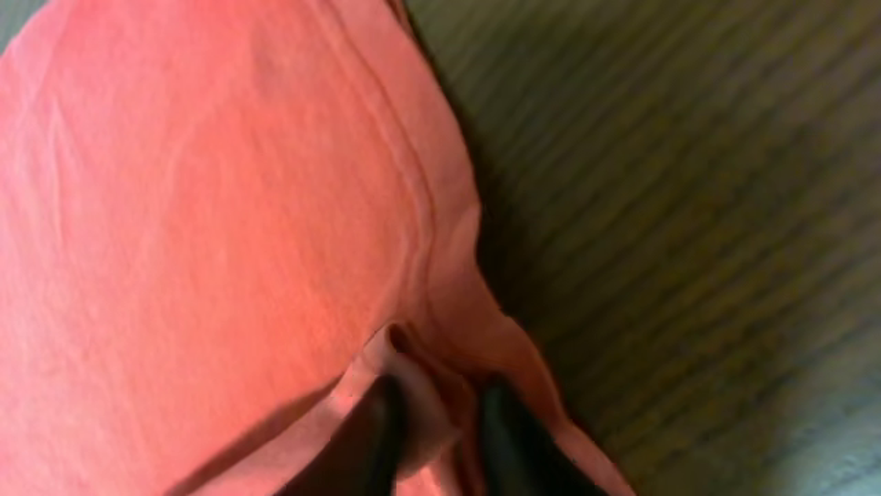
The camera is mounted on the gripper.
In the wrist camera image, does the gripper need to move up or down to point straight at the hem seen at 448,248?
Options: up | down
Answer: up
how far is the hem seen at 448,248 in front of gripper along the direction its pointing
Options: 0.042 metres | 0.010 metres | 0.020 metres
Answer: 0.020 metres
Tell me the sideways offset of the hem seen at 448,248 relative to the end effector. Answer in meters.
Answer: 0.003 metres right
